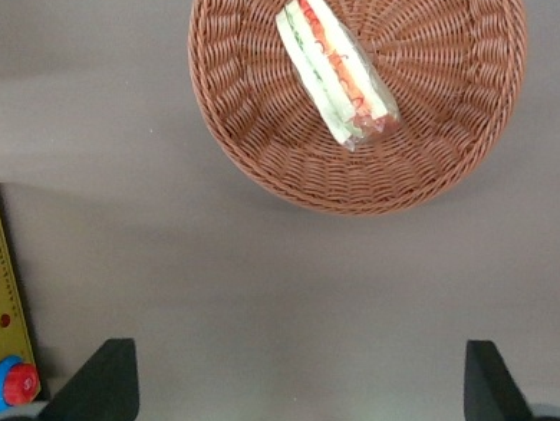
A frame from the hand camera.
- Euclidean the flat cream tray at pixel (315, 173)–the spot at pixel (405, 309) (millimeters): Not in this picture
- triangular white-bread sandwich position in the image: (338, 69)
